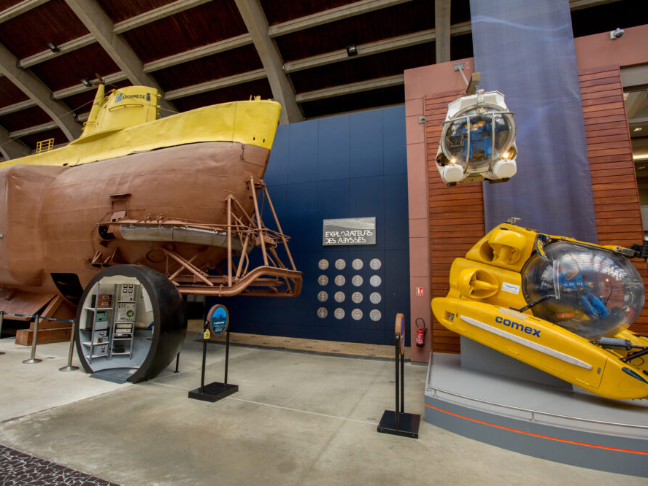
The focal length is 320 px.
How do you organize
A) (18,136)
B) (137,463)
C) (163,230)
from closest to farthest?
(137,463), (163,230), (18,136)

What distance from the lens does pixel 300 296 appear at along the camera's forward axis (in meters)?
10.1

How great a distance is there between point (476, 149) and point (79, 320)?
7078 millimetres

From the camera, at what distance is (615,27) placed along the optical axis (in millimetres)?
13347

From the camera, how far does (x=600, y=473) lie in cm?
290

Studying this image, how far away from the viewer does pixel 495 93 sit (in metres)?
5.03

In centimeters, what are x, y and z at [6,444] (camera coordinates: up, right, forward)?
(-191, -301, 295)

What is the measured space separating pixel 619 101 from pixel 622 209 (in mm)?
2097

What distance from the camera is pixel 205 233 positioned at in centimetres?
687

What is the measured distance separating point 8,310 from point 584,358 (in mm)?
12331

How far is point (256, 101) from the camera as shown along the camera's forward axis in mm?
7781

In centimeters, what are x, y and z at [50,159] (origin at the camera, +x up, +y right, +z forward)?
(256, -838, 959)

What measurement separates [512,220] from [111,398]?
20.9ft

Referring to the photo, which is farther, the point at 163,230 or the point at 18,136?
the point at 18,136

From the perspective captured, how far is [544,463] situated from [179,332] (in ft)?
15.5

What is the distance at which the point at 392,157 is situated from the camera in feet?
31.5

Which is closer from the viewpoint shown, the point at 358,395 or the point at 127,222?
the point at 358,395

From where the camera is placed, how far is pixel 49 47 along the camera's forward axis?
1560cm

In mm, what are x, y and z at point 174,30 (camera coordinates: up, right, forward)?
(9862, -6981, 14771)

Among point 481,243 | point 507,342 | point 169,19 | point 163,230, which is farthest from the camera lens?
point 169,19

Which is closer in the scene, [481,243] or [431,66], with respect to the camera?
[481,243]

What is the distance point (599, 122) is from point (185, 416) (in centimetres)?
852

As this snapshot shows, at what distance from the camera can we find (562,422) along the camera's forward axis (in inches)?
124
